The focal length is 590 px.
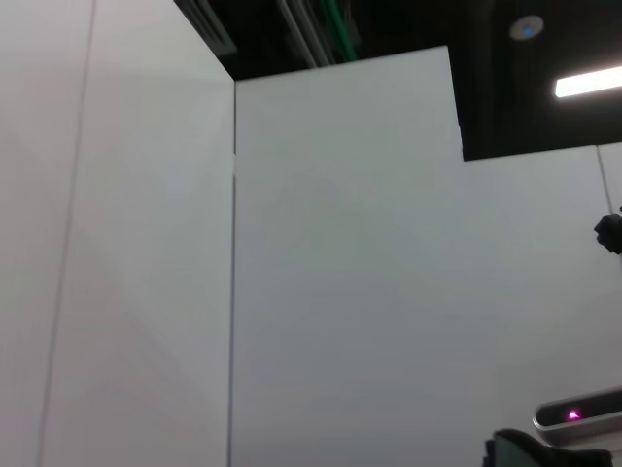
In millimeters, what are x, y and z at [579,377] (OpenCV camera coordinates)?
(460, 237, 1002)

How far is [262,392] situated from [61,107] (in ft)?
1.529

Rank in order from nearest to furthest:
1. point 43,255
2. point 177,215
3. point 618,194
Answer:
point 43,255
point 177,215
point 618,194

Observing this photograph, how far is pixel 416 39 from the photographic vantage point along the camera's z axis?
266.4 centimetres

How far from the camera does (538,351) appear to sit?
104.3cm

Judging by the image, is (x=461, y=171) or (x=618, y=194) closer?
(x=461, y=171)

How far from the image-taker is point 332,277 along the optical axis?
875 mm

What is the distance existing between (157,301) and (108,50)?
0.960ft

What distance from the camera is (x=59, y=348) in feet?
1.781

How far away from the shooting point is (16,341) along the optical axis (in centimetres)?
49.5

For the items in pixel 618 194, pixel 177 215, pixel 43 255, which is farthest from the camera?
pixel 618 194

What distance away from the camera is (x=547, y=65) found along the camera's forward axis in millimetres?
2809

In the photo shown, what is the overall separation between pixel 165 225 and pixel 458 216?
1.373 feet

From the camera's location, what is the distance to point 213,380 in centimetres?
80.9

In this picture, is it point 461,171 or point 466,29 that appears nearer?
point 461,171

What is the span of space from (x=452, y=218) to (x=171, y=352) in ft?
1.442

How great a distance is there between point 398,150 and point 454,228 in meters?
0.152

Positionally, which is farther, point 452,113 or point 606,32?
point 606,32

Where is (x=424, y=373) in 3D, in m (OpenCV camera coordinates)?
(0.162, 0.185, 0.806)

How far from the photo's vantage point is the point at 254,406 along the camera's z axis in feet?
2.741

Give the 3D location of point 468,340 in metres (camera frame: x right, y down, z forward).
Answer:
(0.224, 0.141, 0.811)

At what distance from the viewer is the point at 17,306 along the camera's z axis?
0.501m

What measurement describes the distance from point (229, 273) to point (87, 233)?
32.5 cm
